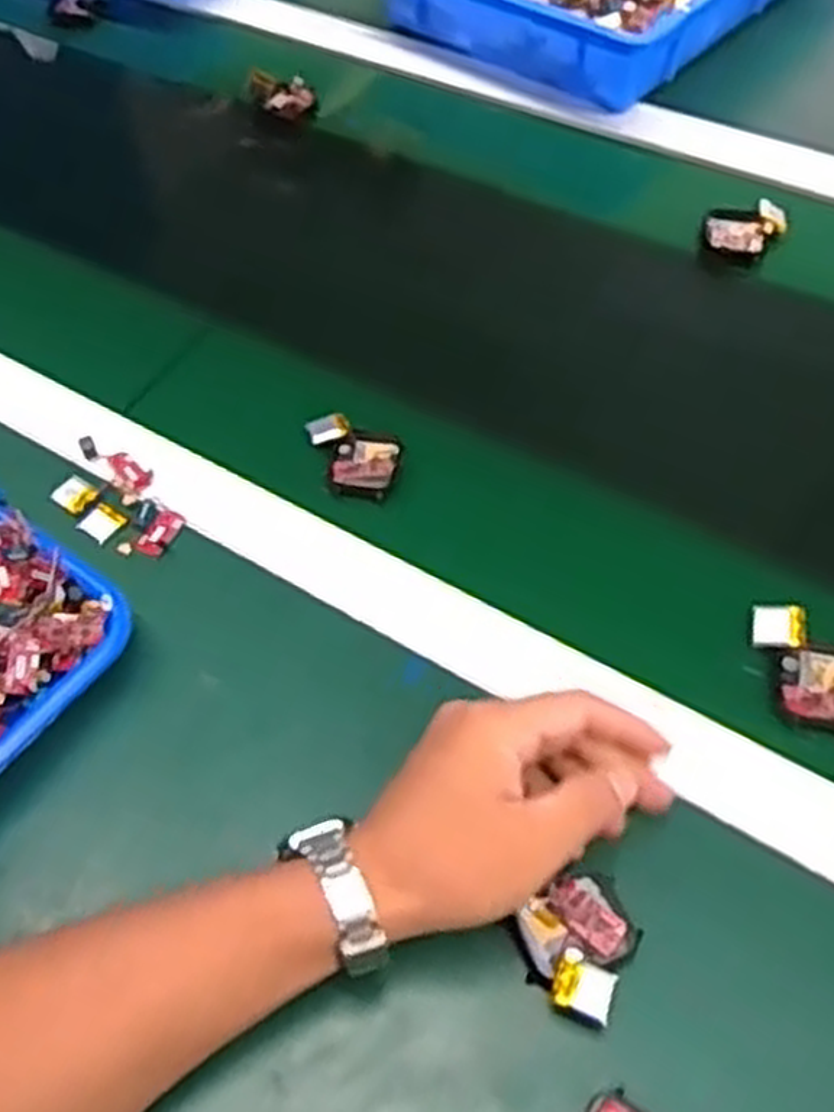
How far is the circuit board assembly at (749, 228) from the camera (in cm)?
69.9
